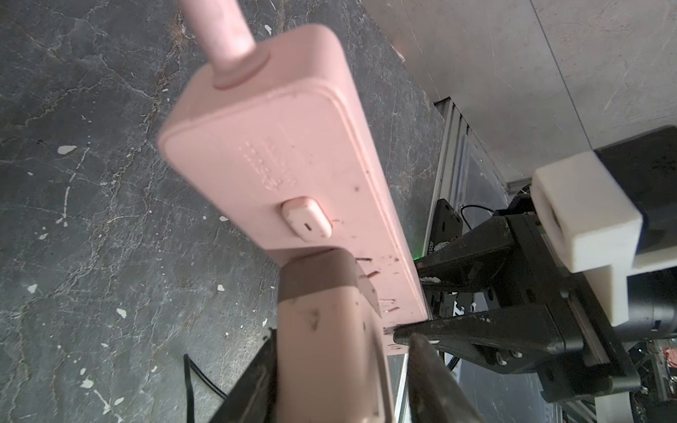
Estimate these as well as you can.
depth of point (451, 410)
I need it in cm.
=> It's about 6.3cm away.
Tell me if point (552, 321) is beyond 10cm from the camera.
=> yep
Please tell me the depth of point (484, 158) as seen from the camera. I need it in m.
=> That's 0.629m.
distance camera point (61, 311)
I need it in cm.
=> Approximately 17.5cm.
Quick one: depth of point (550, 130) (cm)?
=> I'd say 55.1cm.
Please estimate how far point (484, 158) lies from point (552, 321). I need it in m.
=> 0.556m or so.
